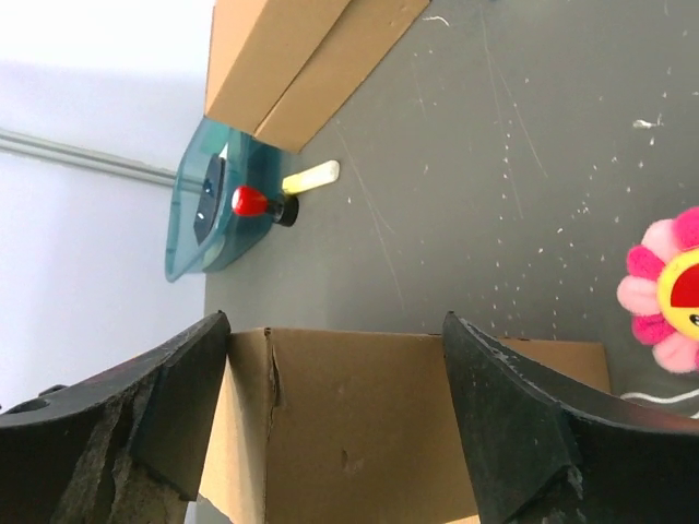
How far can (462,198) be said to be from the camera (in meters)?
0.31

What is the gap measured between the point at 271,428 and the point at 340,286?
32.0 centimetres

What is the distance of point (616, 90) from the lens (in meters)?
0.23

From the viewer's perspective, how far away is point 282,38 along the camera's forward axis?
40.1 centimetres

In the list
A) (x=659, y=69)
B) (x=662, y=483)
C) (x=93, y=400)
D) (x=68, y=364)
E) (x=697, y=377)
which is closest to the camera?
(x=662, y=483)

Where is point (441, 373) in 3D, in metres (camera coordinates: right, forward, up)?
(0.031, 0.146, -0.037)

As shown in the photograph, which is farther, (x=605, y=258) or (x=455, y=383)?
(x=605, y=258)

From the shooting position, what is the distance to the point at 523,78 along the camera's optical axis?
0.915ft

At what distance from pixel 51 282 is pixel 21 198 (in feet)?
0.55

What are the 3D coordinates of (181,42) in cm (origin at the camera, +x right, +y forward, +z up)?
(-24.7, 62.4, 33.0)

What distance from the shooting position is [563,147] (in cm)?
24.9

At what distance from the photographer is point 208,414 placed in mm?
124

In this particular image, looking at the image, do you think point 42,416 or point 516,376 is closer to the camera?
point 42,416

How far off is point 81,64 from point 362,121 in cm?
49.7

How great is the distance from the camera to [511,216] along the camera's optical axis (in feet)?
0.89

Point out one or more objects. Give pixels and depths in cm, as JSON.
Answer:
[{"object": "pink flower toy", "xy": [666, 289], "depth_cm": 17.9}, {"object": "brown wall", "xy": [360, 415], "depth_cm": 12.8}]

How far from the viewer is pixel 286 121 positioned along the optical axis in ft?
1.67

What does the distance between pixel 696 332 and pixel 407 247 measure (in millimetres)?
208
